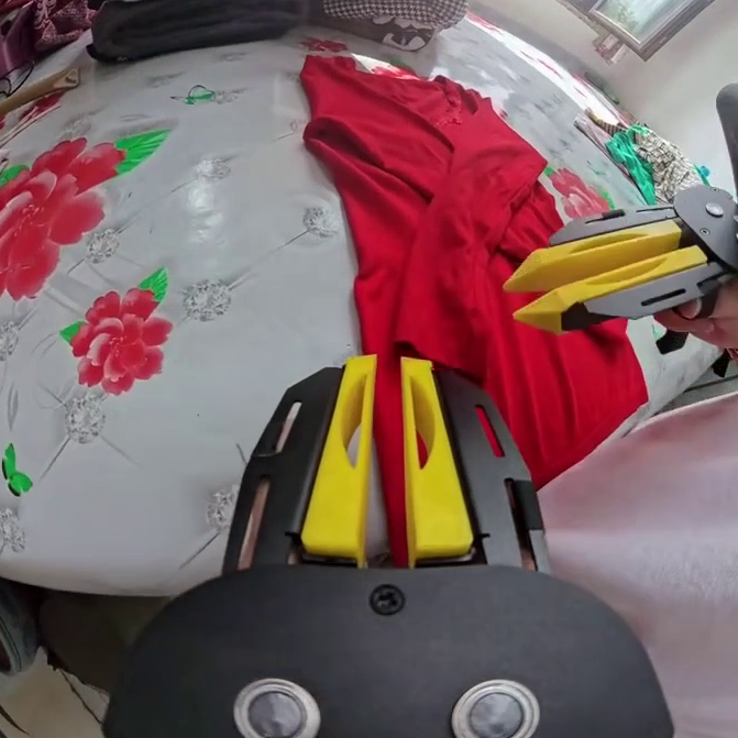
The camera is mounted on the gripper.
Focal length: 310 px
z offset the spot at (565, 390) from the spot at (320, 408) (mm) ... 169
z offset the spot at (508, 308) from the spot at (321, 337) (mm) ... 54
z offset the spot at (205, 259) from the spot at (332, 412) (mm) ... 117
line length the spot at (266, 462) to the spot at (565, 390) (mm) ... 288
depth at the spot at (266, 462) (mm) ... 80
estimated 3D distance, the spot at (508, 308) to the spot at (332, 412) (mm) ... 242
